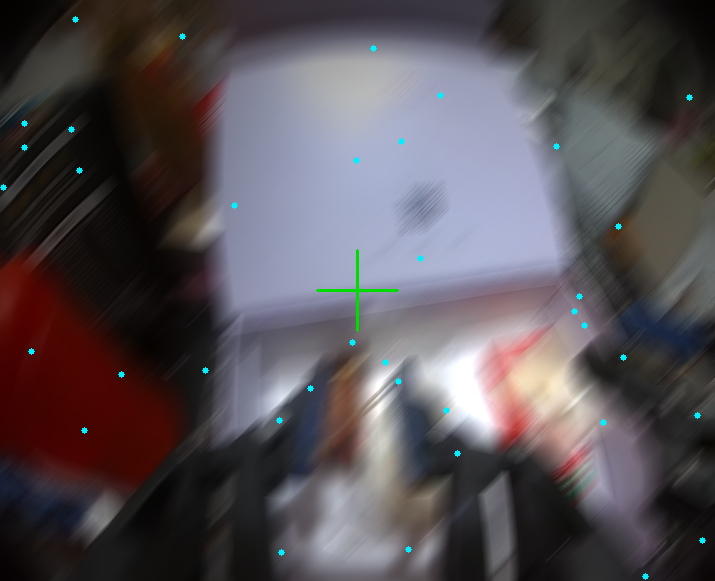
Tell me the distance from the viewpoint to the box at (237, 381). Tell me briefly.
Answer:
Roughly 12.7 cm from the viewpoint.
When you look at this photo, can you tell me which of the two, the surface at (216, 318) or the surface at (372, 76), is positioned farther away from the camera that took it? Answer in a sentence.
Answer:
The surface at (216, 318) lies farther out.
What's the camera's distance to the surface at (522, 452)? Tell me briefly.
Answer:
Close to 6.1 cm.
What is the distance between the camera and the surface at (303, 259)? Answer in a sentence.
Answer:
That's 13.4 cm.
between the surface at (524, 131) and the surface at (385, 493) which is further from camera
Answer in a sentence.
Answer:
The surface at (524, 131) is further away.
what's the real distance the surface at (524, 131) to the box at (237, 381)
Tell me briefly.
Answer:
Around 24.2 cm.
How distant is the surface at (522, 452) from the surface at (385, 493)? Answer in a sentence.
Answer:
The distance is about 8.0 cm.
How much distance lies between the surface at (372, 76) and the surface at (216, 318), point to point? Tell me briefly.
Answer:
Roughly 21.6 cm.
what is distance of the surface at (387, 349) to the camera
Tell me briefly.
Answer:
17.1 cm from the camera.
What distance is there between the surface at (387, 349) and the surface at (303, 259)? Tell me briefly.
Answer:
Around 7.8 cm.
